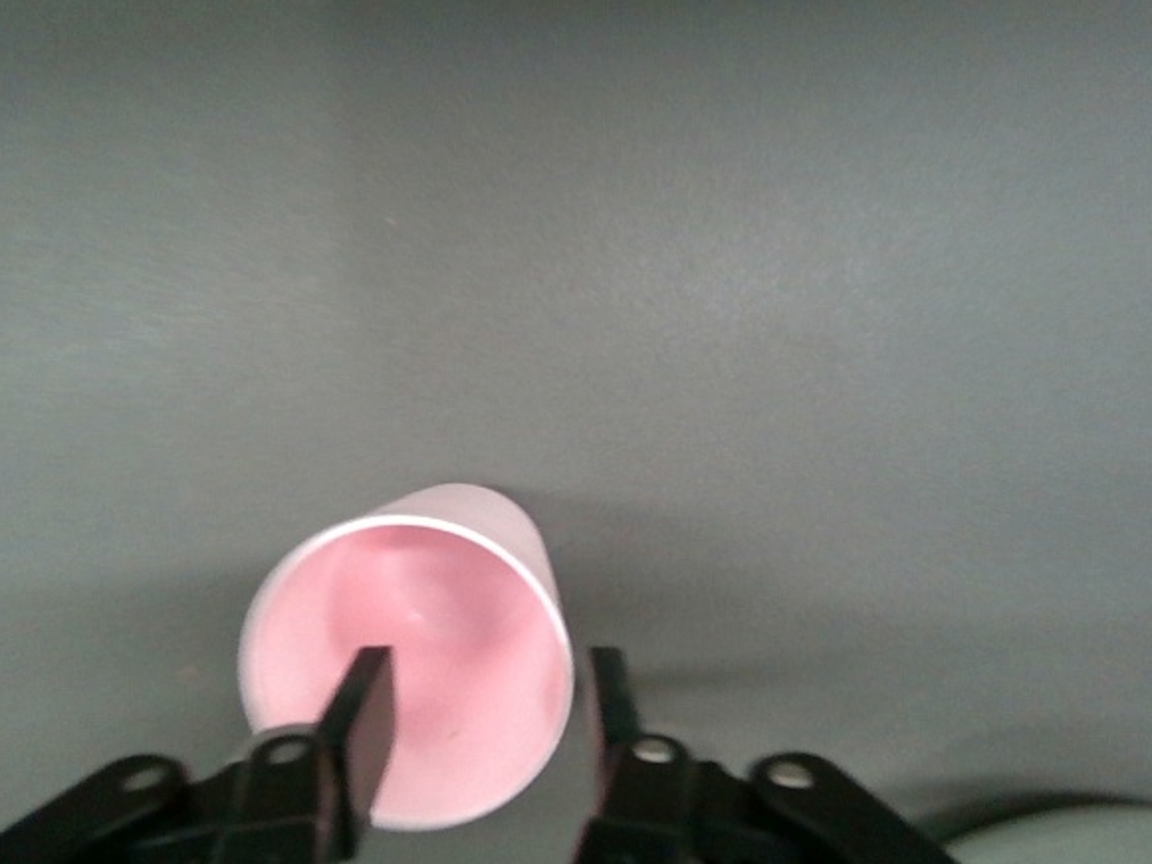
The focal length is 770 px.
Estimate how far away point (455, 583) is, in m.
0.233
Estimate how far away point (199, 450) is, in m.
0.262
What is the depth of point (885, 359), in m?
0.249
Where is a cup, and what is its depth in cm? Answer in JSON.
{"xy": [459, 637], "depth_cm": 23.0}
